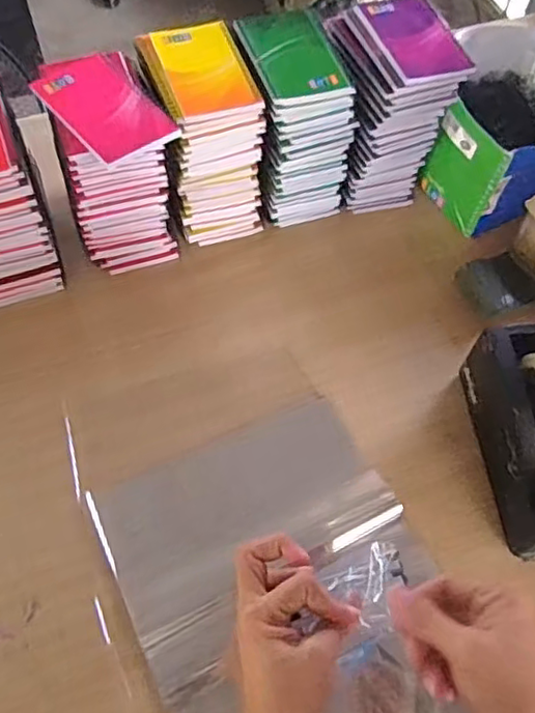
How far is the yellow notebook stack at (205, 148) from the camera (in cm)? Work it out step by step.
Endpoints: (188, 26), (242, 238)
True size ≈ 24.3 cm
Apparent size = √((242 − 188)² + (238 − 26)²) = 219 px
Focal length ≈ 650 px
Distance = focal length × true size / apparent size = 650 × 24.3 / 219 = 72.1 cm
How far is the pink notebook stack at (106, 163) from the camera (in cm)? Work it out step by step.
Endpoints: (86, 55), (155, 266)
True size ≈ 23.2 cm
Apparent size = √((155 − 86)² + (266 − 55)²) = 222 px
Distance = focal length × true size / apparent size = 650 × 23.2 / 222 = 67.9 cm
